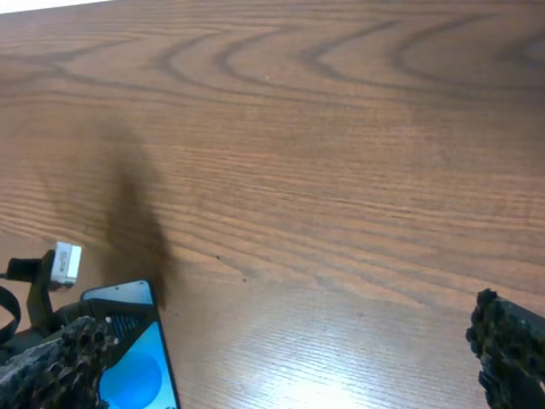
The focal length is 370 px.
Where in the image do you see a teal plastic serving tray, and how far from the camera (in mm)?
not in view
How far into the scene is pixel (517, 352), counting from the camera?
75 mm
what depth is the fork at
not visible
